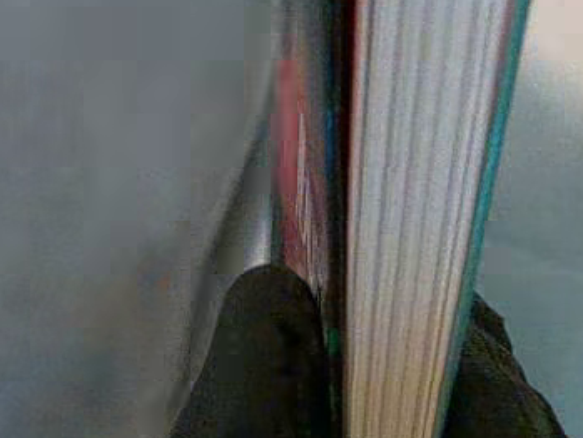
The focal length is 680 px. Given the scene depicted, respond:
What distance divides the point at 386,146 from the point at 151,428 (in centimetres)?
22.6

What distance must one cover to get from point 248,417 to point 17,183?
0.17m

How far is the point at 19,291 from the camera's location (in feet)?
0.68

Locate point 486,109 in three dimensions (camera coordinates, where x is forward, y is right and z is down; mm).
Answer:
(57, 16, -9)

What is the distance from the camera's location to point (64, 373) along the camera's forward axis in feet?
0.72

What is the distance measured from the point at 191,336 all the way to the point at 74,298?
6.1 centimetres

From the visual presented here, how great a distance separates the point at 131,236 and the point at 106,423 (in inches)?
2.61

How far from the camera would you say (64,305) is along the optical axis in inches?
8.57

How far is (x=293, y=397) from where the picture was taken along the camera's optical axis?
65 mm

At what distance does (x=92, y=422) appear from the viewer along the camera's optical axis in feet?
0.75

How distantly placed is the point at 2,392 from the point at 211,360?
160 millimetres

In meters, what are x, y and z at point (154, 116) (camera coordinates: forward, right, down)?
(0.236, -0.048, -0.036)

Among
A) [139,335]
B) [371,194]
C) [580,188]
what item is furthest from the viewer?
[139,335]

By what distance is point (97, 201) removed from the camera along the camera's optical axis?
224mm

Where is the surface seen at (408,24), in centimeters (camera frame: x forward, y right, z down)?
(5.5, 0.9, -1.6)

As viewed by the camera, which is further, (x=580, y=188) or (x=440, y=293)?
(x=580, y=188)

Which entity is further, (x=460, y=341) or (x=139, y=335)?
(x=139, y=335)

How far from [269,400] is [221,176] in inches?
8.06

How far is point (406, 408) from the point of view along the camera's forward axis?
62 millimetres

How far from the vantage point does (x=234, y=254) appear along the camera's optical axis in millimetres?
269

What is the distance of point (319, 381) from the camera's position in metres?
0.07

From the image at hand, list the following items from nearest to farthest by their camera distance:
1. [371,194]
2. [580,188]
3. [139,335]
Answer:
1. [371,194]
2. [580,188]
3. [139,335]
